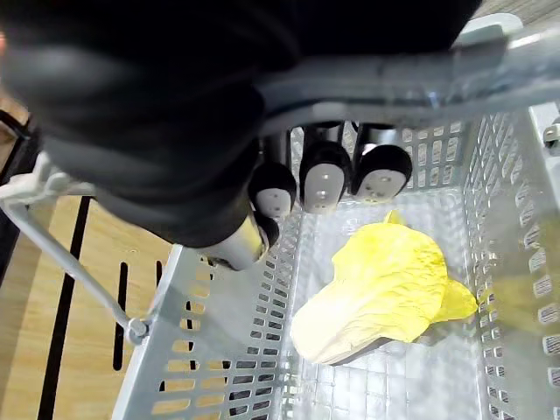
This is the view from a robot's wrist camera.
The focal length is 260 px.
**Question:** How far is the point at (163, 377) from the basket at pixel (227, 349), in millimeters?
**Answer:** 75 millimeters

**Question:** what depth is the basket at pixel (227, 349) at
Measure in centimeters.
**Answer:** 25.6 centimeters

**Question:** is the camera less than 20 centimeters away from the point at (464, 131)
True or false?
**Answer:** false

